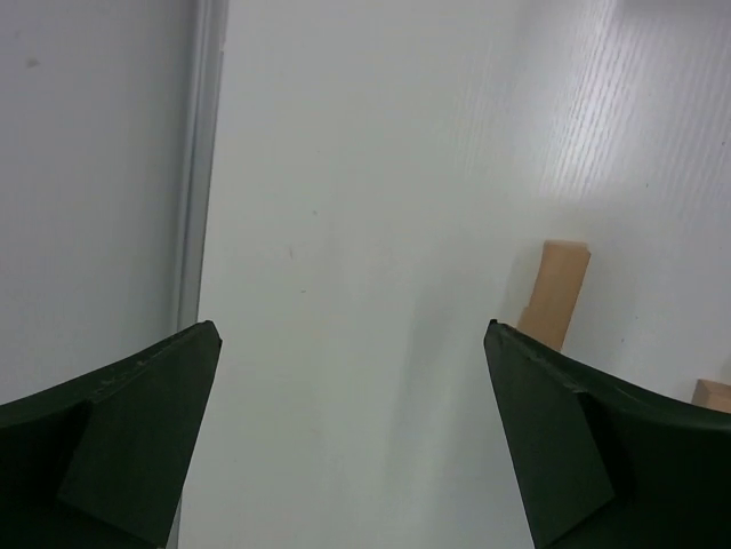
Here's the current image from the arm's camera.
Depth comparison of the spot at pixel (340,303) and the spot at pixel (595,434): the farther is the spot at pixel (340,303).
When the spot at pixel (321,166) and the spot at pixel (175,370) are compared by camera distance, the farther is the spot at pixel (321,166).
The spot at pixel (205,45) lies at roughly four hundred sixty-one millimetres from the camera.
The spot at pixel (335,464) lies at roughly four hundred seventy-one millimetres from the camera.
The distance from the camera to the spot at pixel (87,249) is four hundred sixty millimetres.
